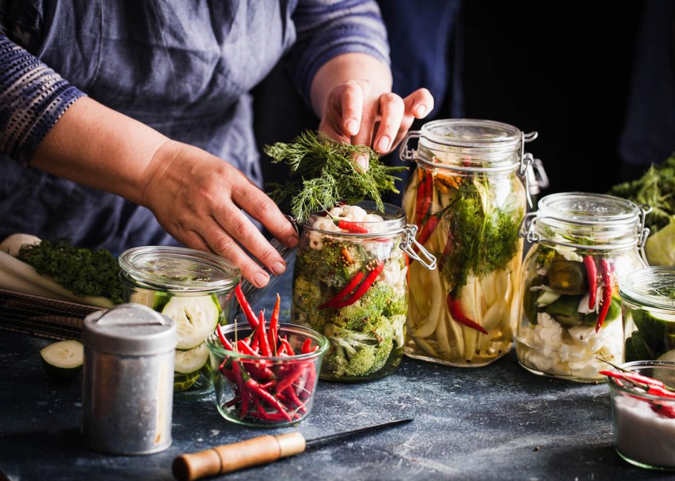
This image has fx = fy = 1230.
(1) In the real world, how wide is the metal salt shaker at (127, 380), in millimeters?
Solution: 64 millimeters
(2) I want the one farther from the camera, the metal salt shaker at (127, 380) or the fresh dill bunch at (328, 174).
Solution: The fresh dill bunch
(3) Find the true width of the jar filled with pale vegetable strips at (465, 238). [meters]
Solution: 0.092 meters
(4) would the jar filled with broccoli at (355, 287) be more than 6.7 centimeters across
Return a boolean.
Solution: True
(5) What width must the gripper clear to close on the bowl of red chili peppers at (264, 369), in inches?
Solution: 3.5 inches
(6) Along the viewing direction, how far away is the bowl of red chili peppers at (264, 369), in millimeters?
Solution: 945 millimeters
